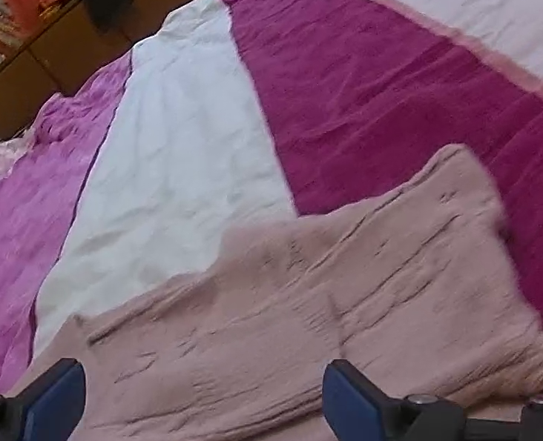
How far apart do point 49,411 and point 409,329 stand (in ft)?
0.586

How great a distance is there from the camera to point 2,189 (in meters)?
1.112

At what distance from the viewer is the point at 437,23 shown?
0.458 metres

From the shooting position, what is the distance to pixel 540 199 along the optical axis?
252mm

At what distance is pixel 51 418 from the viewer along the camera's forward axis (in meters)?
0.100

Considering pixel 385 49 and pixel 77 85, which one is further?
pixel 77 85

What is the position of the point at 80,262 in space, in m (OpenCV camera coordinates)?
(-0.190, 0.042, 0.531)

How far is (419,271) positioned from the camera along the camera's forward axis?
26.4cm

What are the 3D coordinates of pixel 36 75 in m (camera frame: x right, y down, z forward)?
(-1.025, -0.655, 2.246)

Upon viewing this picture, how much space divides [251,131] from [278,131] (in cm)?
4.4

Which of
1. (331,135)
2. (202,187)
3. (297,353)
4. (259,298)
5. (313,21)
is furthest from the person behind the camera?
(313,21)

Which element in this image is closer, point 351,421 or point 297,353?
point 351,421

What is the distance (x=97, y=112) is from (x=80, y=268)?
721 mm

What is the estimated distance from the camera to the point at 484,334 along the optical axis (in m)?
0.203

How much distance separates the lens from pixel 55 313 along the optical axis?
0.495 meters

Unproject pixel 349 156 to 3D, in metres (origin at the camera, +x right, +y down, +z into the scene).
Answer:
(0.056, -0.046, 0.396)

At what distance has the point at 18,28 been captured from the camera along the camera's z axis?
231.0cm

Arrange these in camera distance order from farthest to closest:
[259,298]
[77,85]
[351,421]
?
[77,85], [259,298], [351,421]

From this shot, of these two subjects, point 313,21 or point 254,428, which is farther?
point 313,21

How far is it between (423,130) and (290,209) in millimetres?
110

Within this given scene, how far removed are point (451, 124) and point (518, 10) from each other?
13.8cm

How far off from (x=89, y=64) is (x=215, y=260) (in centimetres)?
211.9

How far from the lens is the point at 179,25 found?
1237mm
